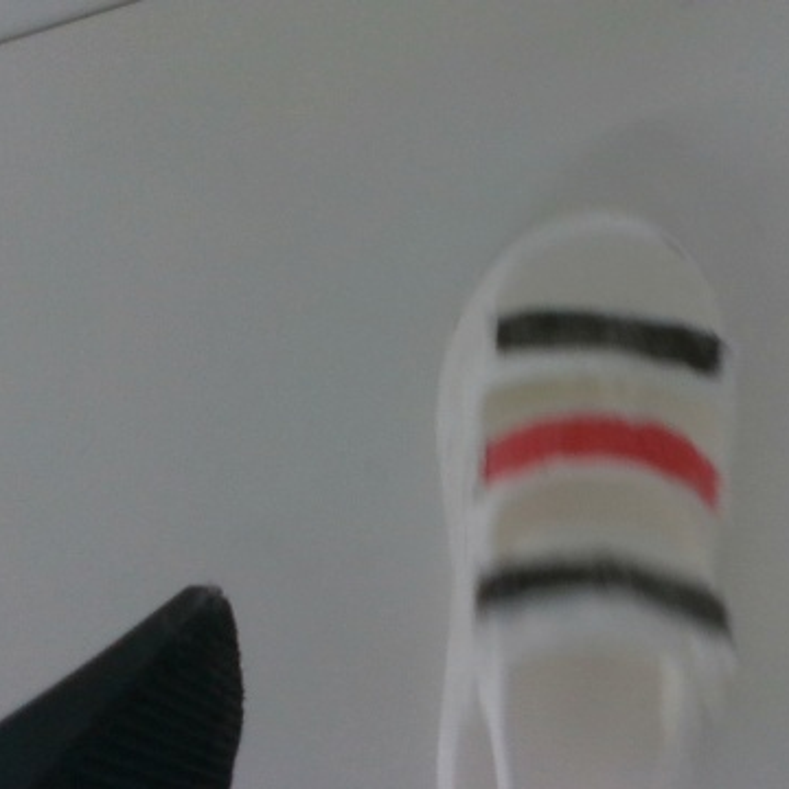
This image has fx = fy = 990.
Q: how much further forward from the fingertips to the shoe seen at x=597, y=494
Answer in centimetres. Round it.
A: 5 centimetres
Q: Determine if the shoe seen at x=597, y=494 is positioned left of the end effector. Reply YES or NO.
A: NO
